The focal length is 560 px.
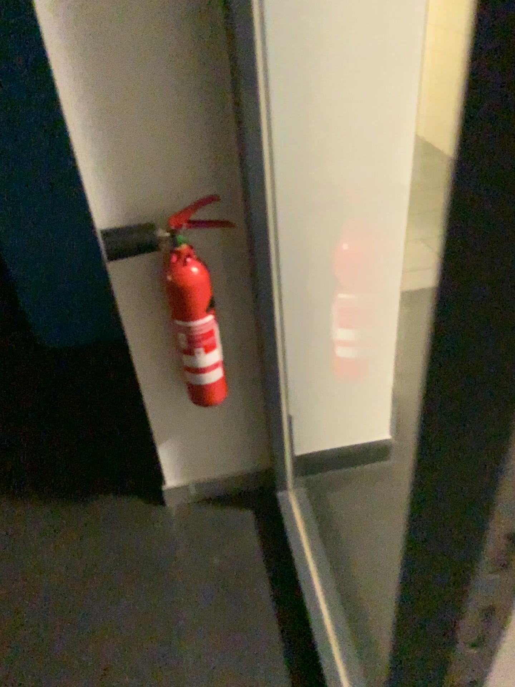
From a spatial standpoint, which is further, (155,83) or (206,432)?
(206,432)

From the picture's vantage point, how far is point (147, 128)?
1.09 m

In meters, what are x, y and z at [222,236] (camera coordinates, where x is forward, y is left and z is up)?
(1.25, 0.08, 0.22)

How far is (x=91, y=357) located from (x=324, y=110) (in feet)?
5.16

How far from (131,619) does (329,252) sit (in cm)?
104

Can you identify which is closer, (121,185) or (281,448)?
(121,185)

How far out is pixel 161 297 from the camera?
1266mm

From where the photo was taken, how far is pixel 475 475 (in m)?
0.34

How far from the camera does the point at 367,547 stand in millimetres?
1521

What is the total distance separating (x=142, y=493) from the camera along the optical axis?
5.73 feet

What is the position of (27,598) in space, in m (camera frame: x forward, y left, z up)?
(1.50, 0.61, -0.70)

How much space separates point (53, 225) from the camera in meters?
2.10

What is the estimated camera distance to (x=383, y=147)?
1209 mm

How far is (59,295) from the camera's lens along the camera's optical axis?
227 cm

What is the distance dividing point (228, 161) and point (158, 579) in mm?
1090

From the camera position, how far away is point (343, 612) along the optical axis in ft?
4.38

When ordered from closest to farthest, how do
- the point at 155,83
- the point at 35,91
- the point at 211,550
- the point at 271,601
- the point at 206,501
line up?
the point at 155,83
the point at 271,601
the point at 211,550
the point at 206,501
the point at 35,91

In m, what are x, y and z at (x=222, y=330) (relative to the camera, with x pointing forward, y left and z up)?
(1.38, 0.08, 0.01)

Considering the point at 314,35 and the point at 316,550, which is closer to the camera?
the point at 314,35

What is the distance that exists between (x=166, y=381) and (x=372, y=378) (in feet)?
1.93

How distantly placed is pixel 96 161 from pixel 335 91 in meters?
0.49

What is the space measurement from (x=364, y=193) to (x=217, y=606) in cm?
108

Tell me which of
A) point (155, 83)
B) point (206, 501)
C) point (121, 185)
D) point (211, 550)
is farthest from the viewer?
point (206, 501)
